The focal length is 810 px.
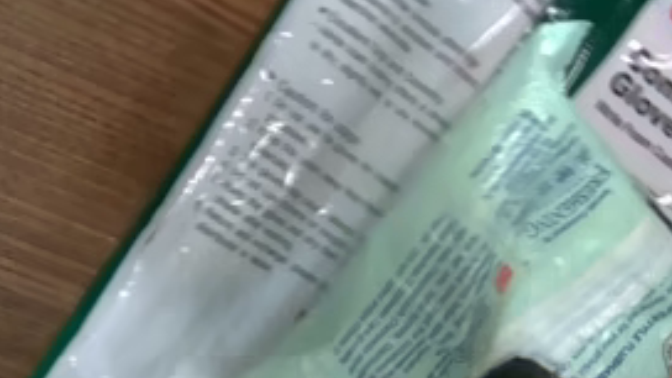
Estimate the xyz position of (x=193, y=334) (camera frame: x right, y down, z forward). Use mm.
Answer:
(-33, 33, 181)

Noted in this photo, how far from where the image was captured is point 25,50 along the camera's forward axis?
0.17 meters

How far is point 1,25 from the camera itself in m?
0.17

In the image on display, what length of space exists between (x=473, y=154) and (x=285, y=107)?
4.2cm

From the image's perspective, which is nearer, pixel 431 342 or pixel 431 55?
pixel 431 342

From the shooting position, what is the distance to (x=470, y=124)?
179mm

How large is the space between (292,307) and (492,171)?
0.180 feet

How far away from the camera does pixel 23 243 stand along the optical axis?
0.18 metres

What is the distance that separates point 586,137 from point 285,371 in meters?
0.08

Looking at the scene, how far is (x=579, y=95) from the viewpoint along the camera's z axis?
20.4cm

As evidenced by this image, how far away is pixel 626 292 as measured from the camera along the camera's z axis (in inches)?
6.96

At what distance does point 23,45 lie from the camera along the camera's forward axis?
17.3cm

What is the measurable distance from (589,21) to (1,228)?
146mm

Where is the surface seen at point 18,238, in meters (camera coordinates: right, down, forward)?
(-0.074, 0.012, 0.177)

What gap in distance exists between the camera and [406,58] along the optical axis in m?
0.19

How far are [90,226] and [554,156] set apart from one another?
0.10m

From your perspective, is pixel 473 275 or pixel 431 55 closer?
pixel 473 275

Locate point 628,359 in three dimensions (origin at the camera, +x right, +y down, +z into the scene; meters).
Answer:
(0.058, 0.035, 0.179)

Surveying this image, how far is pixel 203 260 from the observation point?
0.590 ft

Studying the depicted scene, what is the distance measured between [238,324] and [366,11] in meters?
0.08
